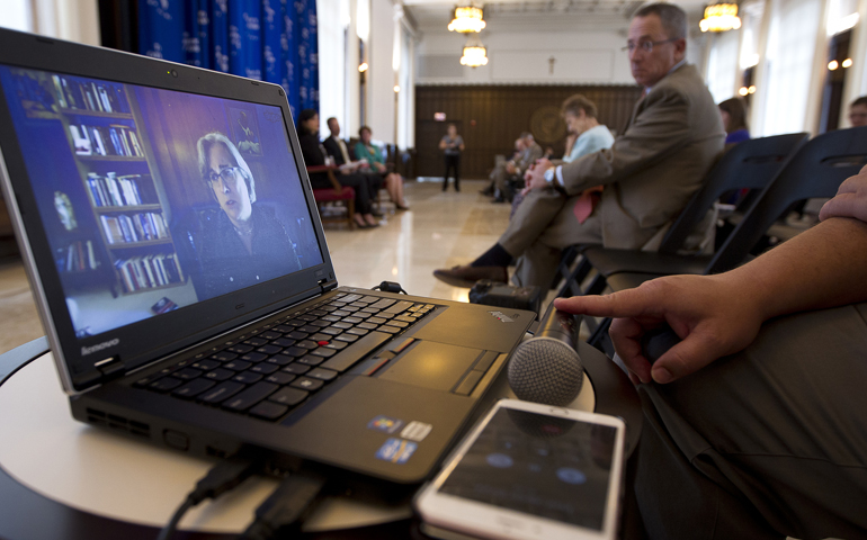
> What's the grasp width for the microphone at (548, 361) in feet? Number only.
0.2
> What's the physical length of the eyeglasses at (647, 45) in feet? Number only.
0.5
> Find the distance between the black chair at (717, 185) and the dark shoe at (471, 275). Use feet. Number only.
2.7
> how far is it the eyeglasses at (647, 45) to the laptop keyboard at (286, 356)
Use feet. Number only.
4.4
